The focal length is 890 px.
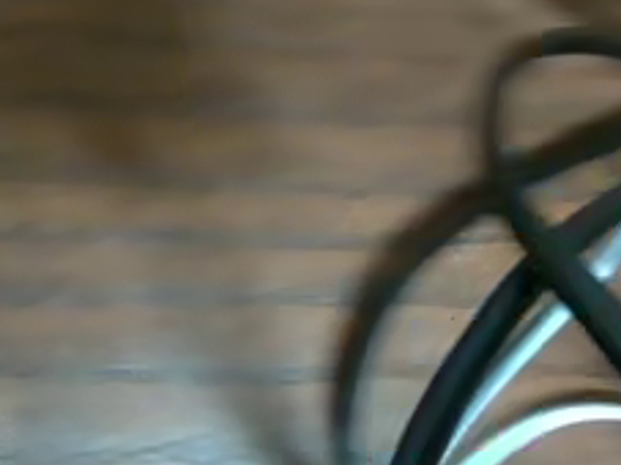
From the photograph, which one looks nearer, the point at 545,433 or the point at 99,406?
the point at 99,406

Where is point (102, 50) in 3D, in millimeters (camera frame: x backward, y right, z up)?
(-151, -34, 30)

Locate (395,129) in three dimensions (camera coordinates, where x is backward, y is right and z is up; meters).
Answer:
(-0.164, 0.016, 0.019)

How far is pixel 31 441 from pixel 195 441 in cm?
2.8

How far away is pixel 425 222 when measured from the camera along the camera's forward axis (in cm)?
16.7

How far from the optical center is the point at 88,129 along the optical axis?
151 millimetres

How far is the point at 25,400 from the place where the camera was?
153 mm

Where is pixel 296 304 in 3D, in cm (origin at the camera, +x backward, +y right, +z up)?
(-16.3, -0.2, -1.3)

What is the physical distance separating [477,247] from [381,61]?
0.04m

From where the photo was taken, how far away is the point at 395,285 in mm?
167

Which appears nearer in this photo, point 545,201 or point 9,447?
point 9,447

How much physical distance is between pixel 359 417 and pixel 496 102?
6.5 cm

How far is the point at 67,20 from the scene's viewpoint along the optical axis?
0.15m

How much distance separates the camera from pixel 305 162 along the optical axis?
16.1cm

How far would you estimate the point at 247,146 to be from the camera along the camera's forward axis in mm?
158

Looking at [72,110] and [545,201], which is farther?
[545,201]

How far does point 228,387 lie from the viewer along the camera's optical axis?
16.1cm

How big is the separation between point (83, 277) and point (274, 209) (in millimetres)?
35

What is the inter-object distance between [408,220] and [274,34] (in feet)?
0.14

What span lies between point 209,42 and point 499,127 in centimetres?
5.6

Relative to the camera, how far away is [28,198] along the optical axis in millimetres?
150
